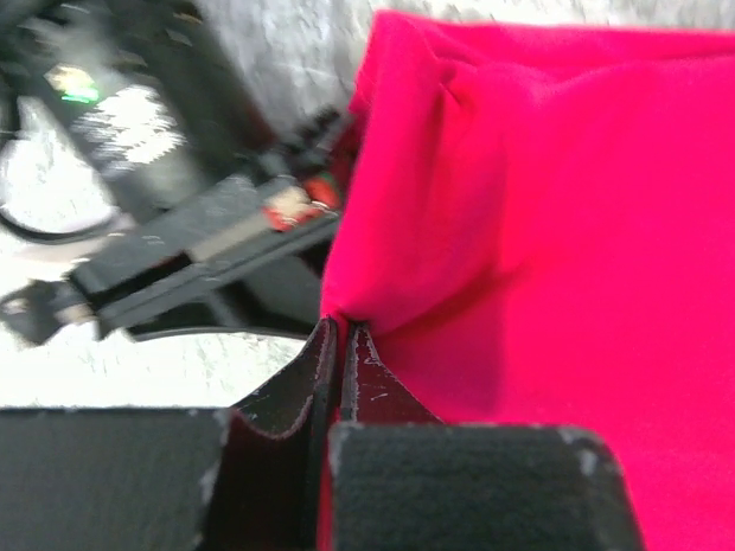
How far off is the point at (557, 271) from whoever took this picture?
16.2 centimeters.
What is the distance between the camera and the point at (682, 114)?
14.5 centimeters.
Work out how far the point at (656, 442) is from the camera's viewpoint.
15.8 centimeters.
